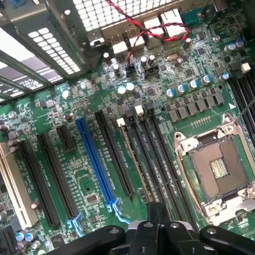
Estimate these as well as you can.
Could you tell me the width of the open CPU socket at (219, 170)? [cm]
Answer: roughly 7.8 centimeters
